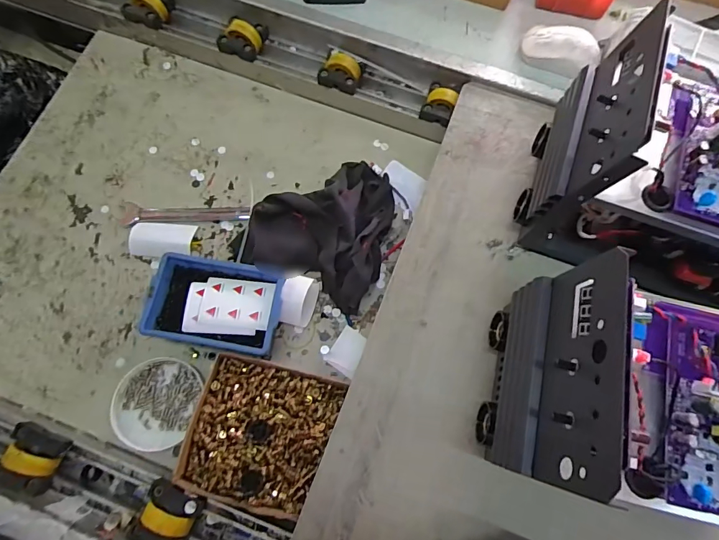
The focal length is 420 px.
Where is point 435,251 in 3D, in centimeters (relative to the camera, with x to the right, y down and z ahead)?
(8.4, -2.0, 47.3)

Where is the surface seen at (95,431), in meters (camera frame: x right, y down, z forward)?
(-0.287, 0.175, 0.461)

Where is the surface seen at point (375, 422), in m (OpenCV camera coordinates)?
(0.016, 0.149, 0.415)

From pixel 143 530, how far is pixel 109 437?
0.115 m

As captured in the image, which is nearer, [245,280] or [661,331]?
[661,331]

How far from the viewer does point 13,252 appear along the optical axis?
1.730 ft

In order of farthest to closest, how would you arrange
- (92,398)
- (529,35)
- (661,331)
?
(529,35)
(92,398)
(661,331)

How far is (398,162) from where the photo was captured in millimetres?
586

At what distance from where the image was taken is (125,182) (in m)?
0.575

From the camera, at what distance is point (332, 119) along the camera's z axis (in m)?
0.600

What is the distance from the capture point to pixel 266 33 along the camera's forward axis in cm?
58.8

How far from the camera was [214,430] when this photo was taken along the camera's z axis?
44.6 cm

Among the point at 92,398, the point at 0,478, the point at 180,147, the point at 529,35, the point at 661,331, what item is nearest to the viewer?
the point at 661,331

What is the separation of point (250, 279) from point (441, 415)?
0.864ft

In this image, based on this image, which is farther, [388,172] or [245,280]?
[388,172]

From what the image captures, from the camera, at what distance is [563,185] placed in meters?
0.364

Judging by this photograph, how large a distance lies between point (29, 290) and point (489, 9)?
2.253 feet

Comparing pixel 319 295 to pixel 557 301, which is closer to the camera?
pixel 557 301

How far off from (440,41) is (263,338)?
435mm

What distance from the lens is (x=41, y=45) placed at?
28.91 inches

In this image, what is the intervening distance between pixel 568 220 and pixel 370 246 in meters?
0.218

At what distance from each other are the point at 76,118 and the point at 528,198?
60.8 cm

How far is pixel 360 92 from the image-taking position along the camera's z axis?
0.585 meters
